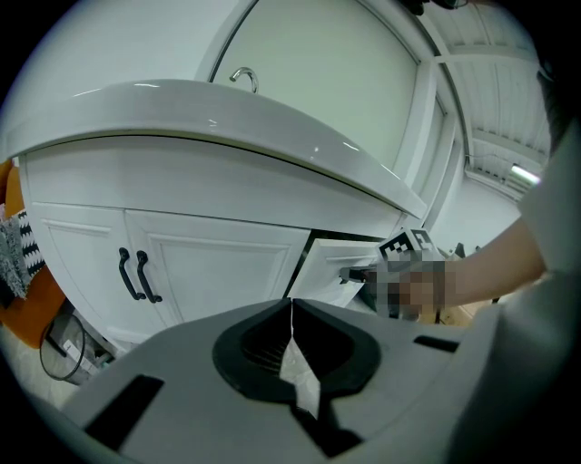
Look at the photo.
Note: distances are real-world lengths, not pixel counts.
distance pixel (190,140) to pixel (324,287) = 40.2 cm
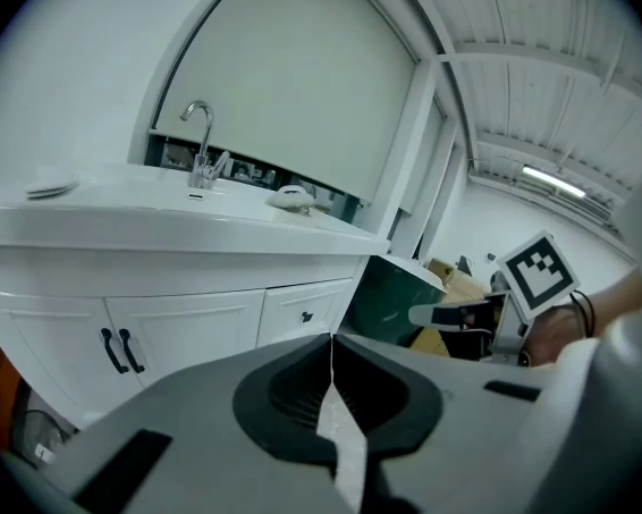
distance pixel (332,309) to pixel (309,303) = 13.5 cm
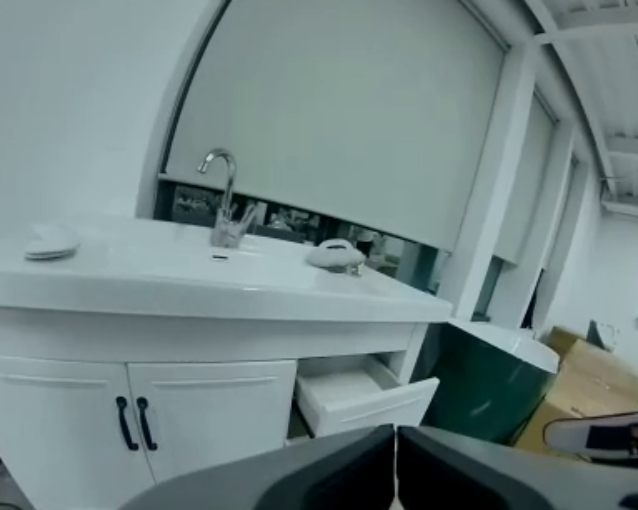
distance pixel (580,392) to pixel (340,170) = 160.0 cm
